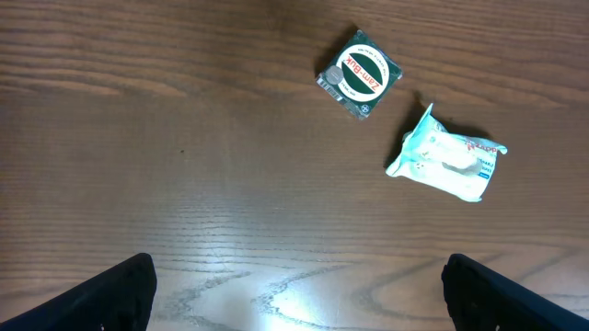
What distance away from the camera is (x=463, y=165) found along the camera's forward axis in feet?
1.01

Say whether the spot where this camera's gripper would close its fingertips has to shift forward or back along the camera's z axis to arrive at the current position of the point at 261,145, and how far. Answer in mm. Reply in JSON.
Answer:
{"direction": "forward", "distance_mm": 216}

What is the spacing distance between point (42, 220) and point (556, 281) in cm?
59.0

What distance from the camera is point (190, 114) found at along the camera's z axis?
0.978 ft

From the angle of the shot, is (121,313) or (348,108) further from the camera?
(348,108)

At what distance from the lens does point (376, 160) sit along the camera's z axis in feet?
1.09

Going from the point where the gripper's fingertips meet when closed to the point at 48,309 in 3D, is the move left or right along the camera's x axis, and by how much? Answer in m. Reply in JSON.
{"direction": "left", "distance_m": 0.053}

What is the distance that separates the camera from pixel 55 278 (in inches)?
11.26

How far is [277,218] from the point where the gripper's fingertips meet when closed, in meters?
0.22

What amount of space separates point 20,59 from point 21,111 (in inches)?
1.88

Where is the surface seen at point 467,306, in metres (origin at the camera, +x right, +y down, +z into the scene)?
(0.046, 0.038, 0.080)

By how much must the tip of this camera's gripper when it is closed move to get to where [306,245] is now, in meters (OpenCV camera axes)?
(0.011, 0.053, 0.229)

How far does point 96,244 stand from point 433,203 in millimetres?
360

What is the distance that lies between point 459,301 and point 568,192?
1.362 feet

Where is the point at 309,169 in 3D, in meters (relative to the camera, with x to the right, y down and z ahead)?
(0.014, 0.004, 0.320)

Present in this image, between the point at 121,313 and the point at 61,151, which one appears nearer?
the point at 121,313

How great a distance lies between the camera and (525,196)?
1.196 ft

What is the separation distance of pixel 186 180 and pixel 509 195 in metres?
0.38

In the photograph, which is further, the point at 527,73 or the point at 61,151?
the point at 527,73

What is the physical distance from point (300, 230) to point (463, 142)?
0.19 m

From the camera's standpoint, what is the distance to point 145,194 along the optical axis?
295 millimetres

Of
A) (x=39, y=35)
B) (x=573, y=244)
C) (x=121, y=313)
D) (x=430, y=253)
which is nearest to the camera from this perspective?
(x=121, y=313)

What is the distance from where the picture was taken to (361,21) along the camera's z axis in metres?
0.32

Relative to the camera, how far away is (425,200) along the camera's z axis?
1.127 ft

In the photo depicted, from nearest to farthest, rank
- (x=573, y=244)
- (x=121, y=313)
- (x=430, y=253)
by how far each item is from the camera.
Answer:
(x=121, y=313) → (x=430, y=253) → (x=573, y=244)

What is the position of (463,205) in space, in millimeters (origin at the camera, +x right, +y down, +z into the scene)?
(197, 47, 352)

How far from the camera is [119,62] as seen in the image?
0.28m
